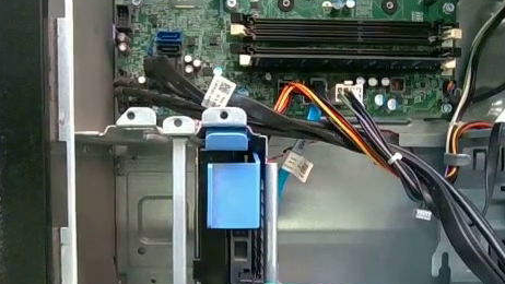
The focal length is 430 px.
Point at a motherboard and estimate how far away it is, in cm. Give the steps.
Location: (329, 2)
Endpoints: (116, 18), (456, 18)
Size in pixels = 456 - 116 = 340 px
Real size ≈ 24.4 cm
Distance from the camera = focal length * real size / size in pixels = 430 * 24.4 / 340 = 30.9 cm
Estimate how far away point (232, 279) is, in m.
0.180
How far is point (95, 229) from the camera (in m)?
0.265
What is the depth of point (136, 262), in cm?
32.5
